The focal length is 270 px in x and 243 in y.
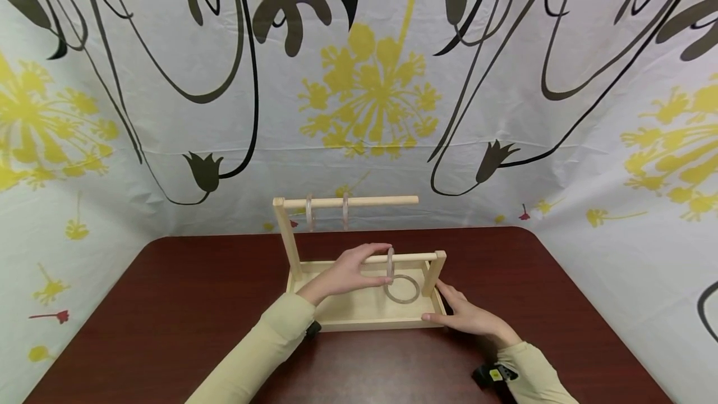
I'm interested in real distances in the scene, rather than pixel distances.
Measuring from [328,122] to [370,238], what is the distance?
1.177 feet

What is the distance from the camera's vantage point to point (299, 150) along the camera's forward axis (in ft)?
1.715

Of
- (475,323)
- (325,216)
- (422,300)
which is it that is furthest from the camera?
(325,216)

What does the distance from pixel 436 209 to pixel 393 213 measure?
4.11 inches

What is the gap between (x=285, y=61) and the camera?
0.413 meters

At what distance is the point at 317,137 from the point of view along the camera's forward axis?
1.650 feet

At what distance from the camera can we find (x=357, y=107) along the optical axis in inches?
18.31

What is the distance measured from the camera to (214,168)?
1.760 feet

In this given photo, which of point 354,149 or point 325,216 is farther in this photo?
point 325,216

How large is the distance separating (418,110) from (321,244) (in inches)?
16.59

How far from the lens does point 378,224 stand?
0.691 metres

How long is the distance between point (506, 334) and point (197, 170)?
2.078ft

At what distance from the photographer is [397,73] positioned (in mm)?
430

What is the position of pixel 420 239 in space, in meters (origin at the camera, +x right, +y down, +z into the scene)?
(0.173, 0.109, 0.683)

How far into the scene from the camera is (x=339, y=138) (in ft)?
1.667

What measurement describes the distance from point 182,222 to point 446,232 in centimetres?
66.3

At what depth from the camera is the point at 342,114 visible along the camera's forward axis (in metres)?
0.474

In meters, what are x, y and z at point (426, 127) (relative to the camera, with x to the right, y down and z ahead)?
(0.135, -0.152, 0.495)

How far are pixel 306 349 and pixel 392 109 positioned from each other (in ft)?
1.602

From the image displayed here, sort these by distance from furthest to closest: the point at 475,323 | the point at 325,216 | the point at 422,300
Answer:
the point at 325,216
the point at 422,300
the point at 475,323

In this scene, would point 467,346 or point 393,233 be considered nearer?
point 467,346

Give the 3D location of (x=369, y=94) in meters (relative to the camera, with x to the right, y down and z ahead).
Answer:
(0.029, -0.200, 0.452)

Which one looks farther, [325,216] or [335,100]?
[325,216]
